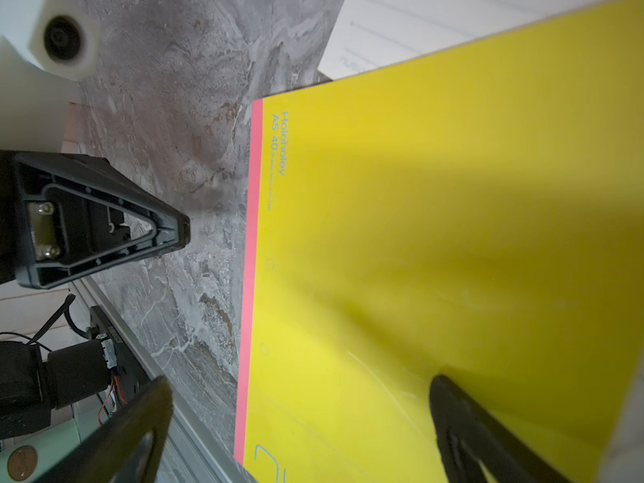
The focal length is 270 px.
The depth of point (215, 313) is 19.6 centimetres.
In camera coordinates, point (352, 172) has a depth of 11.9 centimetres.
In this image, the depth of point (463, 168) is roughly 9.3 centimetres.
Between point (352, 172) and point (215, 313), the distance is 14.3 centimetres.
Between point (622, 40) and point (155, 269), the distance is 31.0 centimetres.
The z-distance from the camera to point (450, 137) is 9.5 centimetres.
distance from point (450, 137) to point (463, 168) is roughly 1.1 centimetres
